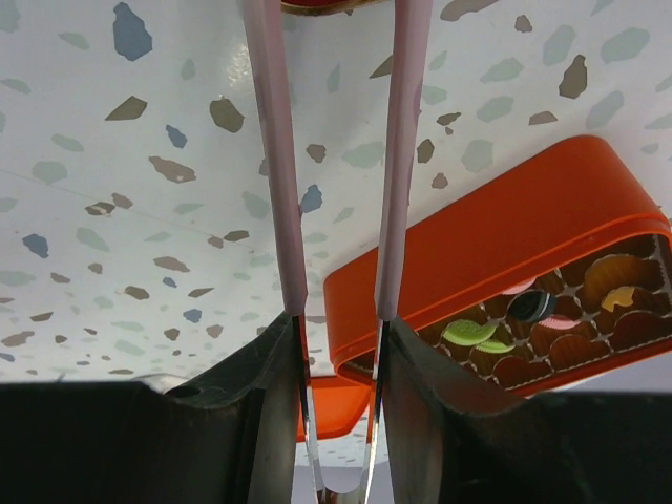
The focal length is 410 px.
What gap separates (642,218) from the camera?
0.17 metres

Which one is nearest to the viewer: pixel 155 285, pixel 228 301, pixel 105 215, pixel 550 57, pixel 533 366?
pixel 550 57

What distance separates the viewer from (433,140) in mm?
190

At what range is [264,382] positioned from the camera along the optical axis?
75 mm

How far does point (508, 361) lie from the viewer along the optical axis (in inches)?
12.36

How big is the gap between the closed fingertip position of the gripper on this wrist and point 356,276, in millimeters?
101

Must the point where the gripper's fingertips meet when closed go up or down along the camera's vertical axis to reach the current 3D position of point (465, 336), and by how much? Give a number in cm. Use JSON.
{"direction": "down", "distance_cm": 3.1}

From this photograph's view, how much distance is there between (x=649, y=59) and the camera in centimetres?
17.0

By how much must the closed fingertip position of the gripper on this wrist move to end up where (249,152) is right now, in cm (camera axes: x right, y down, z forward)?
(-4.1, -6.5, 3.5)

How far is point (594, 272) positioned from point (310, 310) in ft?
0.60

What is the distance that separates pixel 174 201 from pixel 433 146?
0.13 m

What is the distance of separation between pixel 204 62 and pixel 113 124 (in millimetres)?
48

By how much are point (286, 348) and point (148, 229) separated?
0.15m

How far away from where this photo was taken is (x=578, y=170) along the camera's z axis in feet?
0.62

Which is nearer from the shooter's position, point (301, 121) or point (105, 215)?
point (301, 121)

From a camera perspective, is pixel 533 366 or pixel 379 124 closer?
pixel 379 124

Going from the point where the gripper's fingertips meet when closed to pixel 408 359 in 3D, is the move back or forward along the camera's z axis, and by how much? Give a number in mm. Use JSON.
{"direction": "back", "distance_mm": 60}

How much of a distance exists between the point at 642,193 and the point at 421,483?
169 millimetres

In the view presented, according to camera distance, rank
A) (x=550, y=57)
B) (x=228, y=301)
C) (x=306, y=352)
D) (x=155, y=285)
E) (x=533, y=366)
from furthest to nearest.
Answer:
(x=533, y=366), (x=228, y=301), (x=155, y=285), (x=550, y=57), (x=306, y=352)

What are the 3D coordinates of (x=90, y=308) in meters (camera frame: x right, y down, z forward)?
(-0.164, 0.032, 0.265)

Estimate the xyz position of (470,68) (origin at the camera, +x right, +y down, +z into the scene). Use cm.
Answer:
(5.1, -7.6, 16.4)

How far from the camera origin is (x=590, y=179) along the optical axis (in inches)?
7.21

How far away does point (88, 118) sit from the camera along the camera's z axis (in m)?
0.16

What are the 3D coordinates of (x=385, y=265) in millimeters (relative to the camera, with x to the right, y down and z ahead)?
(10, 2, 105)

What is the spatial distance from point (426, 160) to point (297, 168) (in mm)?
62

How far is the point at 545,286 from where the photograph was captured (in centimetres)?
22.1

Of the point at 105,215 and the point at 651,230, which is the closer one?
the point at 651,230
